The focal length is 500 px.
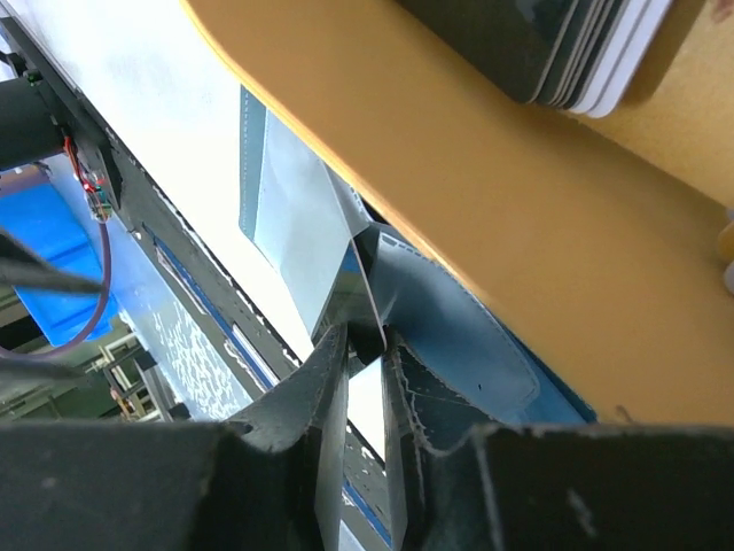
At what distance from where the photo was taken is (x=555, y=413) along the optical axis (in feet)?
0.360

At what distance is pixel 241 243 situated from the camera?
0.242m

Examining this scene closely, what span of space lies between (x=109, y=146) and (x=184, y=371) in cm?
29.9

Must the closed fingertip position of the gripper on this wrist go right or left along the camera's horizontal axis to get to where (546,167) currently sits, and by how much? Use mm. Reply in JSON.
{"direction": "right", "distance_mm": 27}

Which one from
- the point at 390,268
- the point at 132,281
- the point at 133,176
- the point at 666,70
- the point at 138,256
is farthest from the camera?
the point at 132,281

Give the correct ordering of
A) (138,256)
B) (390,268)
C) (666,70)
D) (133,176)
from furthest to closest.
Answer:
(138,256)
(133,176)
(390,268)
(666,70)

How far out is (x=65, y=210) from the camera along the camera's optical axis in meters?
0.722

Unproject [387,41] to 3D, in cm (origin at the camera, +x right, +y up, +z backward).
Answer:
(0.3, 4.0, -8.5)

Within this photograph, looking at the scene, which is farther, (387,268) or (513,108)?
(387,268)

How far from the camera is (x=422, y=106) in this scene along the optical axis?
2.98 inches

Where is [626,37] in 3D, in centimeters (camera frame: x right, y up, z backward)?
(3.0, 2.7, -5.6)

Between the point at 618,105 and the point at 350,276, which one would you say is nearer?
the point at 618,105

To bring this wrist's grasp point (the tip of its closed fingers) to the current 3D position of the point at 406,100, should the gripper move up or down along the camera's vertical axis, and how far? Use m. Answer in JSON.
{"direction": "up", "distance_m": 0.044}

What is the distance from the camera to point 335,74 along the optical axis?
7.7cm

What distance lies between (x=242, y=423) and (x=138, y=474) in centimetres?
4.6

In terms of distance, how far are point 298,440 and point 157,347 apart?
65.8 centimetres

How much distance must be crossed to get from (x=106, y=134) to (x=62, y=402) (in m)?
5.264

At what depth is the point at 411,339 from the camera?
0.429 ft

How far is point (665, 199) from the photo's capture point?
6.9 centimetres

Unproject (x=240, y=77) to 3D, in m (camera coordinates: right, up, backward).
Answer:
(-0.019, 0.030, -0.076)

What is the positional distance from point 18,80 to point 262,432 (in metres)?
0.443

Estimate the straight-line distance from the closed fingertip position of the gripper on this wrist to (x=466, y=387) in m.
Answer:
0.038

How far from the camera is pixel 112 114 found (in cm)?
31.6

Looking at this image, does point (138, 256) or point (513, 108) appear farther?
point (138, 256)

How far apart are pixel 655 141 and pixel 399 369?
0.206ft

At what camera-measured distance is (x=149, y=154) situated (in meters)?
0.294

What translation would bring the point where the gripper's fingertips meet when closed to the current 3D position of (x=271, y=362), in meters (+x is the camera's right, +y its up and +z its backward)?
(-0.056, -0.034, -0.145)
